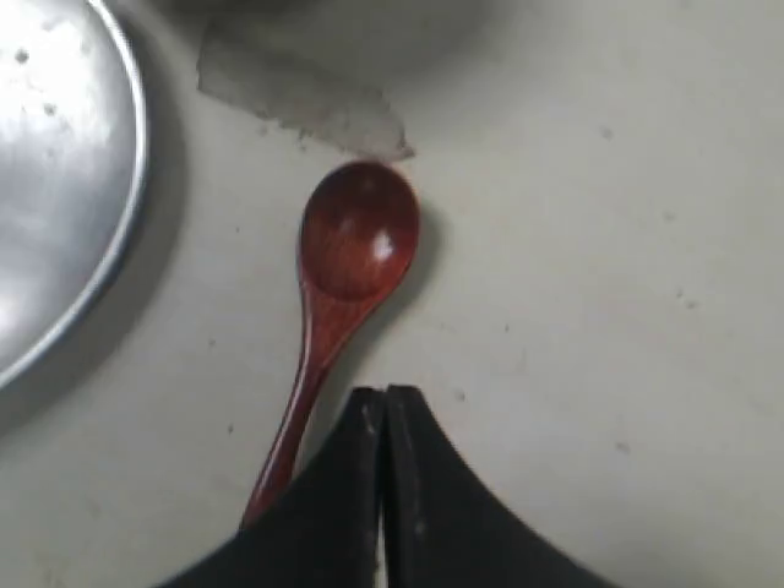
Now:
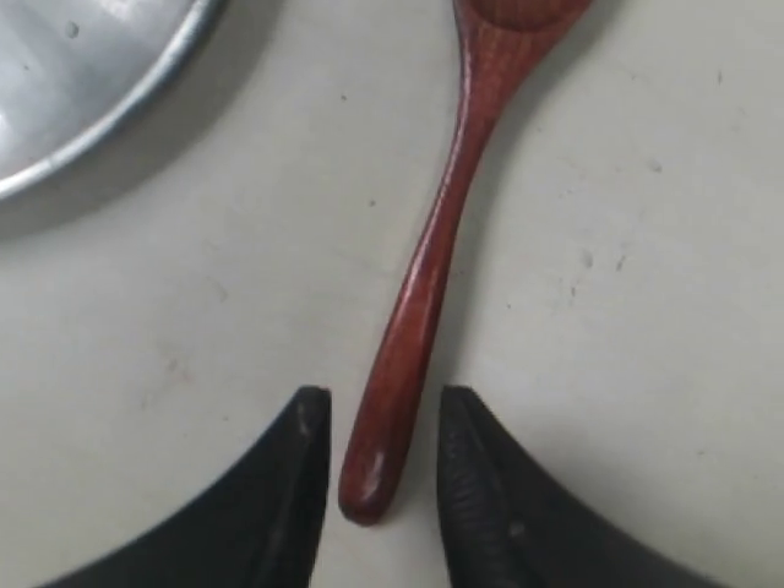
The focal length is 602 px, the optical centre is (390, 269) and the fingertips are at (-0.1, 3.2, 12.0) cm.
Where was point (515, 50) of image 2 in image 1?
[344, 313]
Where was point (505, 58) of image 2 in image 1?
[337, 318]
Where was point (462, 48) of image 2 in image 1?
[304, 310]
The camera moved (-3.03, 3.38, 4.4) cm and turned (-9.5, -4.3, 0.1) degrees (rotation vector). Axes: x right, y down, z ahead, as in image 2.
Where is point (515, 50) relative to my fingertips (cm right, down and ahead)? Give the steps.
Same point in image 1: (344, 313)
Lens distortion: small
Without the rotation = (344, 313) rotated by (9.5, 4.3, -0.1) degrees = (389, 213)
Disparity in y = 213 − 50 = 163 px
Pixels from centre = 213 − 269 = -56 px
Depth = (focal length × move down − pixels from centre × move ahead) / disparity = (602 × 3.38 − (-56) × 4.4) / 163 = (2034.76 − (-246.4)) / 163 = 2281.16 / 163 = 14.0 cm
Right of the camera = (x − centre x) × depth / focal length = (515 − 390) × 14.0 / 602 = 2.9 cm
Down from the camera = (y − centre y) × depth / focal length = (50 − 269) × 14.0 / 602 = -5.1 cm
Offset = (right, down, depth) − fingertips = (2.9, -5.1, 14.0) − (-0.1, 3.2, 12.0) = (3.0, -8.3, 2.0) cm
Between the fingers? no
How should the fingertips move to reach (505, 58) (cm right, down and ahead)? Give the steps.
Same point in image 1: (337, 318)
Lens distortion: small
Without the rotation = (337, 318) rotated by (9.5, 4.3, -0.1) degrees = (382, 218)
Disparity in y = 218 − 58 = 160 px
Pixels from centre = 218 − 269 = -51 px
Depth = (focal length × move down − pixels from centre × move ahead) / disparity = (602 × 3.38 − (-51) × 4.4) / 160 = (2034.76 − (-224.4)) / 160 = 2259.16 / 160 = 14.1 cm
Right of the camera = (x − centre x) × depth / focal length = (505 − 390) × 14.1 / 602 = 2.7 cm
Down from the camera = (y − centre y) × depth / focal length = (58 − 269) × 14.1 / 602 = -4.9 cm
Offset = (right, down, depth) − fingertips = (2.7, -4.9, 14.1) − (-0.1, 3.2, 12.0) = (2.8, -8.1, 2.1) cm
Between the fingers? no
